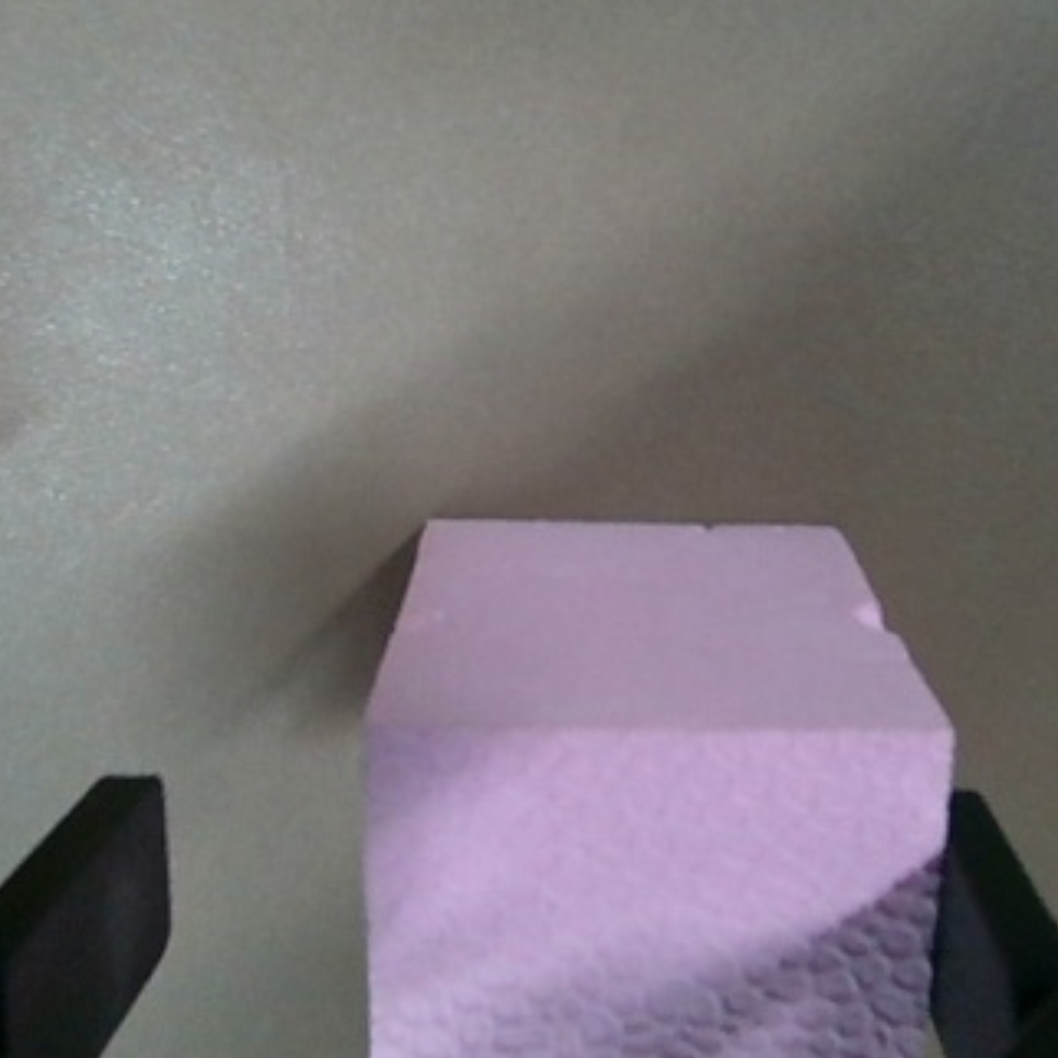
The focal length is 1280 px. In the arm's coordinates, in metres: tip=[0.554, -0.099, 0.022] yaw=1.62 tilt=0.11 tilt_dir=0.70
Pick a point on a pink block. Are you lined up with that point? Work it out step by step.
Pink block: at (662, 832)
Going straight down, the gripper lands at: (541, 853)
Error right in the picture: about 0.013 m
Error up in the picture: about 0.022 m
Picture right, in the arm's axes = (cos(yaw), sin(yaw)) = (cos(1.62), sin(1.62)) = (-0.049, 0.999)
Picture up, in the arm's axes = (-sin(yaw), cos(yaw)) = (-0.999, -0.049)
Move = error right * picture right + error up * picture up = 0.013 * (-0.049, 0.999) + 0.022 * (-0.999, -0.049) = (-0.023, 0.012) m
New position = tip + move = (0.554, -0.099) + (-0.023, 0.012) = (0.531, -0.087) m
Distance to move = sqrt((-0.023)^2 + 0.012^2) = 0.026 m
Lined up (within 0.02 m)? 0.026 >= 0.02, so no
